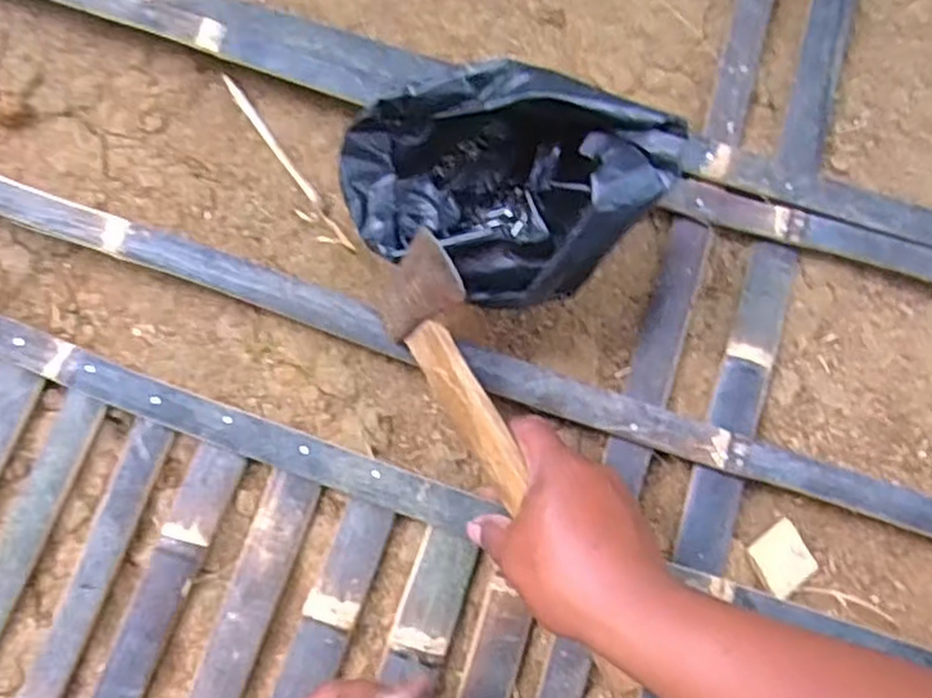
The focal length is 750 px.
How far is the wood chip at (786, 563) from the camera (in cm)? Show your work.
Endpoints: (761, 534), (803, 584)
Physical size ≈ 4.2 cm
Size in the image = √((803 - 761)² + (584 - 534)²) = 65 px
Distance = focal length × physical size / size in the image = 750 × 4.2 / 65 = 48.5 cm
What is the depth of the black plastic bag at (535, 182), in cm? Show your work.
Endpoints: (338, 169), (683, 171)
Physical size ≈ 21.4 cm
Size in the image = √((683 - 338)² + (171 - 169)²) = 345 px
Distance = focal length × physical size / size in the image = 750 × 21.4 / 345 = 46.5 cm
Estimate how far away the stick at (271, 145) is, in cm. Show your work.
Endpoints: (222, 74), (319, 207)
Physical size ≈ 12.4 cm
Size in the image = √((319 - 222)² + (207 - 74)²) = 165 px
Distance = focal length × physical size / size in the image = 750 × 12.4 / 165 = 56.4 cm
